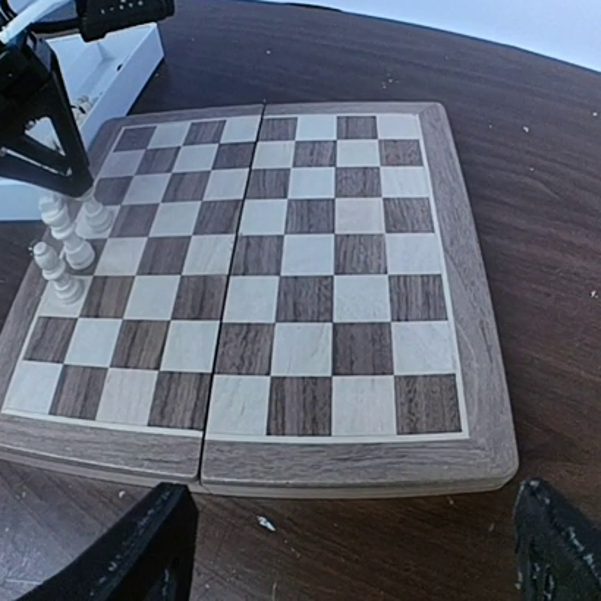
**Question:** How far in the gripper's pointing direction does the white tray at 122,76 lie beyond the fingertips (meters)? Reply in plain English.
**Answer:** The approach-axis offset between the TCP and the white tray at 122,76 is 0.386 meters.

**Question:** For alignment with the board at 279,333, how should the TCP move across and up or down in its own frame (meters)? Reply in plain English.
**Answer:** The alignment correction needed for the board at 279,333 in the end effector's frame is 0.034 meters to the left and 0.054 meters down.

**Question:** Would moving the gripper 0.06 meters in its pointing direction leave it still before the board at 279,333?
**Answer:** yes

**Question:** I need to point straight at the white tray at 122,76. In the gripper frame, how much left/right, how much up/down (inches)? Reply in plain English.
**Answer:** The in-plane displacement from the gripper axis to the white tray at 122,76 amounts to 8.3 inches to the left and 2.5 inches up.

